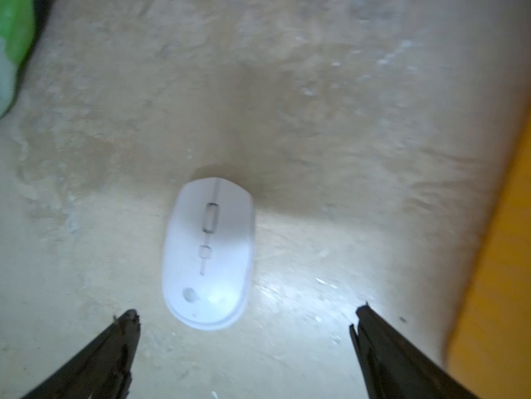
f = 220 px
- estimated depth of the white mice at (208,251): 139 millimetres
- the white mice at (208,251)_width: 58 millimetres
